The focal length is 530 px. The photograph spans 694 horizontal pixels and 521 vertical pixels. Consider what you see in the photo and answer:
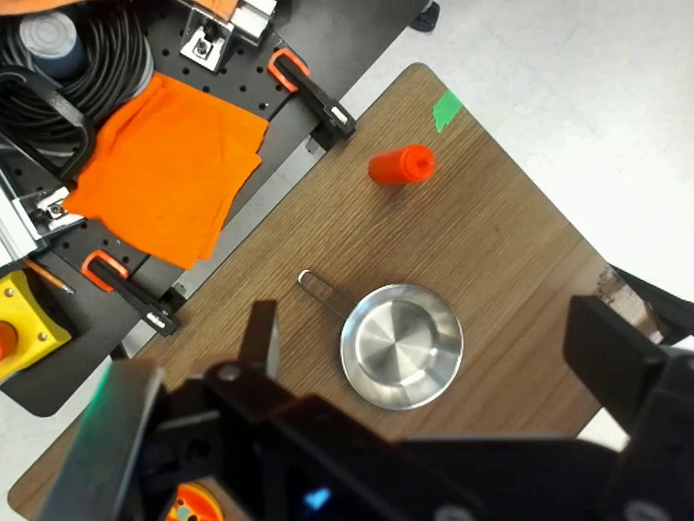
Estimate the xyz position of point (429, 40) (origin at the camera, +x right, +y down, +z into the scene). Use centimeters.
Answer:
(19.9, -53.1, 128.7)

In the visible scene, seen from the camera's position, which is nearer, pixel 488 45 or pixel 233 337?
pixel 233 337

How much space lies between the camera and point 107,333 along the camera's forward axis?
522mm

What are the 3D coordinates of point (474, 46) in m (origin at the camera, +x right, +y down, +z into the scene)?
(0.313, -0.525, 1.315)

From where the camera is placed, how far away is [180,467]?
0.367ft

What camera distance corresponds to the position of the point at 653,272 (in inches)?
59.11

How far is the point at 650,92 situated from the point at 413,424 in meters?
1.285

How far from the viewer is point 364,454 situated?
0.274 feet

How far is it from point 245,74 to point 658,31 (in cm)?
137.3

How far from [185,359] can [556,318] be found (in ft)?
1.394

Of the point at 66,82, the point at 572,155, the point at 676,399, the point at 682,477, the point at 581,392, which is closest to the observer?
the point at 682,477

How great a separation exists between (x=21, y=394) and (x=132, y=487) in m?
0.523

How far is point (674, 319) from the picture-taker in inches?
25.98

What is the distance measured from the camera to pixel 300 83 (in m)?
0.508

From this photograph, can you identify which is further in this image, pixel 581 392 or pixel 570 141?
pixel 570 141

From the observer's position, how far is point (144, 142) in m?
0.487

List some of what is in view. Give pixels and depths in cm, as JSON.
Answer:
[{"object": "steel pan", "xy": [400, 348], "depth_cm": 59.2}, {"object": "red squeeze bottle", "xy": [398, 165], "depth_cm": 48.9}]

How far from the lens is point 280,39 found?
52.4cm
